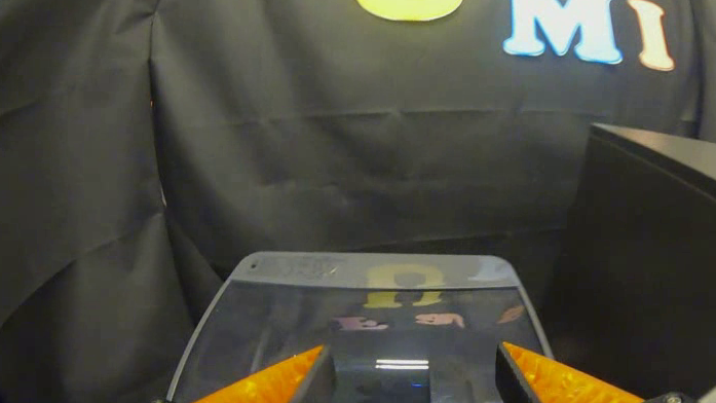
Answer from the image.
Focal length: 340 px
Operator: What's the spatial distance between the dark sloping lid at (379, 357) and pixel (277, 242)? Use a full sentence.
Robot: The vector from the dark sloping lid at (379, 357) to pixel (277, 242) has a length of 590 mm.
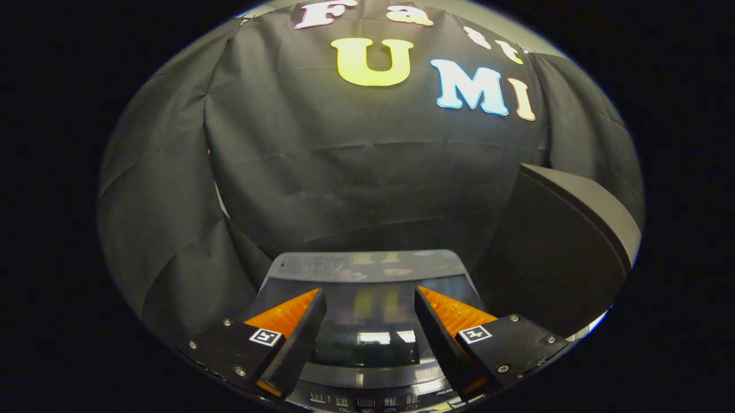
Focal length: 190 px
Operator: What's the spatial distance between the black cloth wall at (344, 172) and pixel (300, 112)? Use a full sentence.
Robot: The vector from the black cloth wall at (344, 172) to pixel (300, 112) has a length of 318 mm.
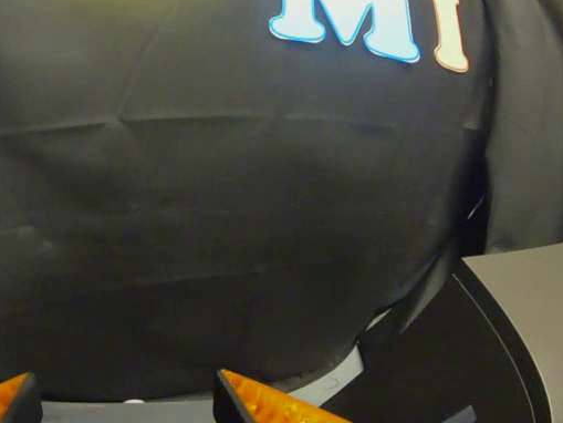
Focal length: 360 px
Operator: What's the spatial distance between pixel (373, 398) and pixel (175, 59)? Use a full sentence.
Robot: The vector from pixel (373, 398) to pixel (175, 59) has a length of 609 mm.
